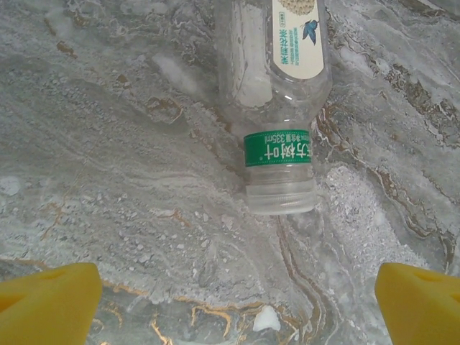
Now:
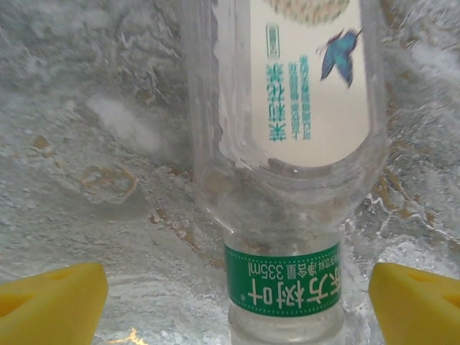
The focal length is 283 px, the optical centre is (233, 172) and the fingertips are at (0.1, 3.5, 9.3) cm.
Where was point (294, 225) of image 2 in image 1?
[289, 113]
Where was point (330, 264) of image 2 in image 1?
[307, 139]
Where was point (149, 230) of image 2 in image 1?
[188, 142]
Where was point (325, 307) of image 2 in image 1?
[304, 161]
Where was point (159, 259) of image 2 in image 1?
[195, 162]
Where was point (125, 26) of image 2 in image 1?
[177, 15]
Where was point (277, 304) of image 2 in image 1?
[281, 156]
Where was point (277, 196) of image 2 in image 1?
[283, 94]
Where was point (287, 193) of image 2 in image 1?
[287, 92]
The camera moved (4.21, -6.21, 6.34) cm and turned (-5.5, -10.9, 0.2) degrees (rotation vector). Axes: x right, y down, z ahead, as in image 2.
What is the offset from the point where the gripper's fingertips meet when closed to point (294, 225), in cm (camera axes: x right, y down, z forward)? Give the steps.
Same point in image 1: (289, 113)
Lens distortion: small
With the camera's turn undone = (289, 113) rotated by (5.5, 10.9, -0.2) degrees = (350, 79)
Shift in y = 79 − 225 = -146 px
Pixels from centre = 79 − 172 = -93 px
Depth = (focal length × move down − pixels from centre × move ahead) ÷ shift = (283 × (-6.21) − (-93) × 6.34) ÷ (-146) = (-1757.43 − (-589.62)) ÷ (-146) = -1167.81 ÷ (-146) = 8.0 cm
Right of the camera = (x − centre x) × depth ÷ focal length = (294 − 233) × 8.0 ÷ 283 = 1.7 cm
Down from the camera = (y − centre y) × depth ÷ focal length = (225 − 172) × 8.0 ÷ 283 = 1.5 cm
Offset = (right, down, depth) − fingertips = (1.7, 1.5, 8.0) − (0.1, 3.5, 9.3) = (1.6, -2.0, -1.3) cm
Would closing now pinch that exact spot? no
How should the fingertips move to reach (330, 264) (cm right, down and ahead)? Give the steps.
Same point in image 1: (307, 139)
Lens distortion: small
With the camera's turn undone = (307, 139) rotated by (5.5, 10.9, -0.2) degrees = (370, 107)
Shift in y = 107 − 264 = -157 px
Pixels from centre = 107 − 172 = -65 px
Depth = (focal length × move down − pixels from centre × move ahead) ÷ shift = (283 × (-6.21) − (-65) × 6.34) ÷ (-157) = (-1757.43 − (-412.1)) ÷ (-157) = -1345.33 ÷ (-157) = 8.6 cm
Right of the camera = (x − centre x) × depth ÷ focal length = (330 − 233) × 8.6 ÷ 283 = 2.9 cm
Down from the camera = (y − centre y) × depth ÷ focal length = (264 − 172) × 8.6 ÷ 283 = 2.8 cm
Offset = (right, down, depth) − fingertips = (2.9, 2.8, 8.6) − (0.1, 3.5, 9.3) = (2.8, -0.7, -0.7) cm
Would closing now pinch that exact spot? maybe
